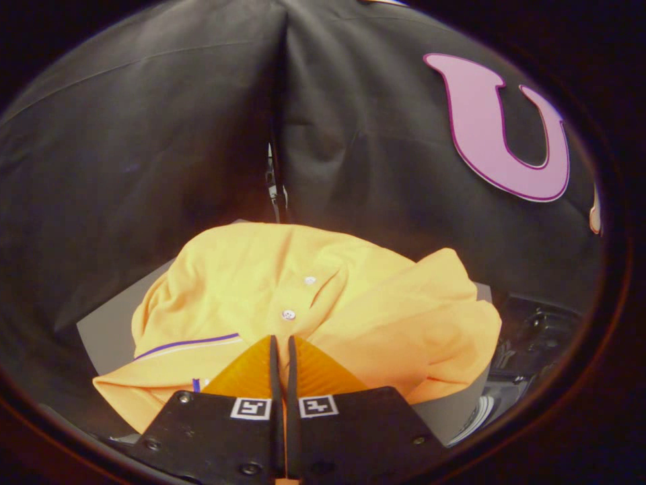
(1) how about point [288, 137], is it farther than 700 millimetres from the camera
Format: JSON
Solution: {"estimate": false}
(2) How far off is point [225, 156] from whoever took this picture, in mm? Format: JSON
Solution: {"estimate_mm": 370}
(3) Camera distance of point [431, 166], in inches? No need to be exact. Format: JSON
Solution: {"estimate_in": 12}
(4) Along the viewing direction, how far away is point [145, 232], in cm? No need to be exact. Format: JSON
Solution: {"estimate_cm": 32}
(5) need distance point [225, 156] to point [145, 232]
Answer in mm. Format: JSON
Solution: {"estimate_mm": 233}
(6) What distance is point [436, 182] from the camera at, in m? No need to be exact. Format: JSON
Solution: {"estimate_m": 0.31}
